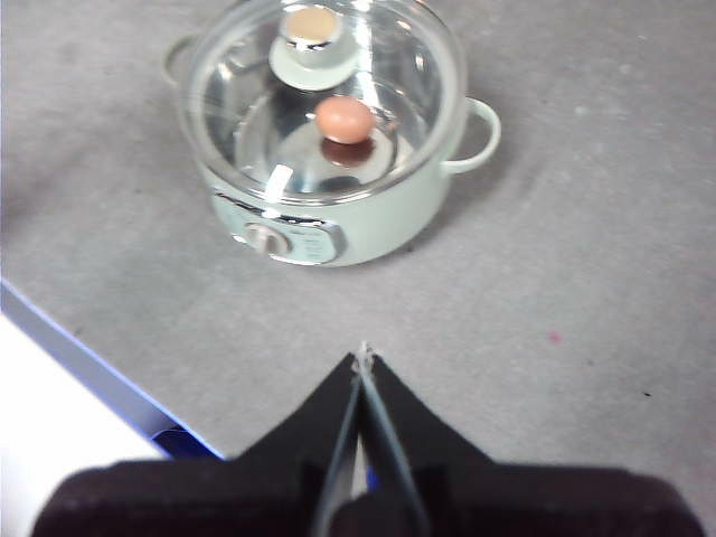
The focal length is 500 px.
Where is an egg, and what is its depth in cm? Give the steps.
Position in the image: (344, 120)
Edges: (316, 120), (375, 120)
Apparent size = 375 - 316 = 59 px
Real size ≈ 5.2 cm
Depth = focal length * real size / apparent size = 500 * 5.2 / 59 = 44.1 cm
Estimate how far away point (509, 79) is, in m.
0.582
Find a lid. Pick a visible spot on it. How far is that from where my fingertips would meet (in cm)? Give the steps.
Where the fingertips would meet: at (366, 364), depth ≈ 13.4 cm
Lid: at (227, 114), depth ≈ 47.2 cm
Forward = object depth - fingertip depth = 47.2 - 13.4 = 33.8 cm
Right of the fingertips ≈ -13.0 cm
Down from the fingertips ≈ -16.8 cm
Distance = sqrt(forward^2 + right^2 + down^2) = sqrt(33.8^2 + (-13.0)^2 + (-16.8)^2) = 39.9 cm
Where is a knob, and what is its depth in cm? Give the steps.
Position in the image: (270, 243)
Edges: (246, 231), (287, 251)
Apparent size = sqrt((287 - 246)^2 + (251 - 231)^2) = 46 px
Real size ≈ 3.7 cm
Depth = focal length * real size / apparent size = 500 * 3.7 / 46 = 40.2 cm
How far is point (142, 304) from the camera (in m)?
0.491
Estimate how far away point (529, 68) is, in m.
0.586
